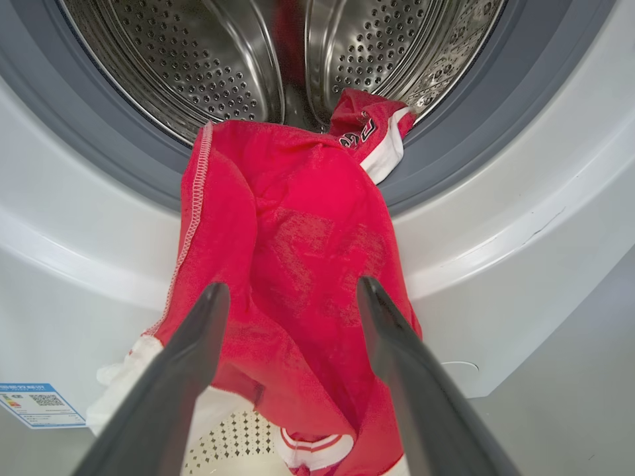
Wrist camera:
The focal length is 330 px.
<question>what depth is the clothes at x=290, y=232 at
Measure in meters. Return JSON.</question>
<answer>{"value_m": 0.208}</answer>
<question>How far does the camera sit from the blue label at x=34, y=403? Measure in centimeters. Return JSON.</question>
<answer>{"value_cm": 28.2}</answer>
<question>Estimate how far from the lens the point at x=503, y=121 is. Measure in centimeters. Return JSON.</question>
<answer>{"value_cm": 19.6}</answer>
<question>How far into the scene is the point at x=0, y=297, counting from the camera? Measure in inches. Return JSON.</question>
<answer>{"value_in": 7.8}</answer>
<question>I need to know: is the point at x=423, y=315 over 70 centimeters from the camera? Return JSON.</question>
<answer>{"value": false}</answer>
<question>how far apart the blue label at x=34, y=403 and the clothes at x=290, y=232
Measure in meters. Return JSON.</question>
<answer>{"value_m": 0.299}</answer>
